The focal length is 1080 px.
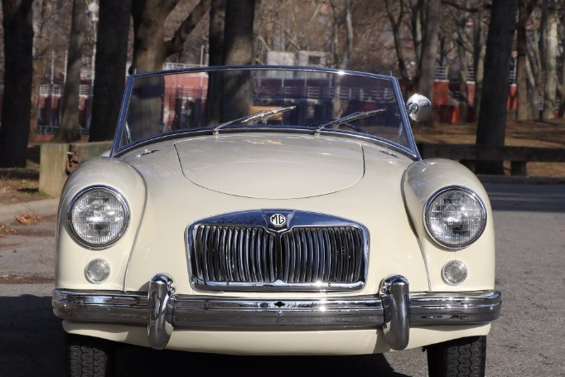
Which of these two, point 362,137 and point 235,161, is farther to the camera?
point 362,137

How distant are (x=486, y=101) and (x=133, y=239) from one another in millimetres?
18731

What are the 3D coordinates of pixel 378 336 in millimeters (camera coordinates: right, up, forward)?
(357, -553, 4053)

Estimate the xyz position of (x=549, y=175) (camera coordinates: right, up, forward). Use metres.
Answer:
(5.97, 0.30, 24.28)

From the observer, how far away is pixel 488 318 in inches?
166

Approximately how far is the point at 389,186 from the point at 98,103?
47.9ft

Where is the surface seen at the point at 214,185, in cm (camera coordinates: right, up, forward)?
(-27, 1, 438)

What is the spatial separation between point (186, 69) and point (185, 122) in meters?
0.30

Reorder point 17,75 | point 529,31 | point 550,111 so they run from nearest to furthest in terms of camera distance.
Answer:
point 17,75 → point 550,111 → point 529,31

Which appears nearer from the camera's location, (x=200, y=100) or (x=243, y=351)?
(x=243, y=351)

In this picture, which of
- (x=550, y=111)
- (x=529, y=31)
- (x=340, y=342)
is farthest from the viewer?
(x=529, y=31)

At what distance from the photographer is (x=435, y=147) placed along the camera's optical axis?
19381 millimetres

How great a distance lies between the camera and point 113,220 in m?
4.21

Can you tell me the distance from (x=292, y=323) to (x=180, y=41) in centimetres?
1985

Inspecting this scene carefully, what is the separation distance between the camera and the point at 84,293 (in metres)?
4.09

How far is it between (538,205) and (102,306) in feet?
38.5

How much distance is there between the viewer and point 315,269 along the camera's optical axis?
4.07 metres

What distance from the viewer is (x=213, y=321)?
3925 mm

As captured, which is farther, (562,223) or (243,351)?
(562,223)

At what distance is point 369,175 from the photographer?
183 inches

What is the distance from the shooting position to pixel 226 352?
407 cm

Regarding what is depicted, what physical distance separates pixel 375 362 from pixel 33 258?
4119 mm

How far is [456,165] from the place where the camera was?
15.5 feet
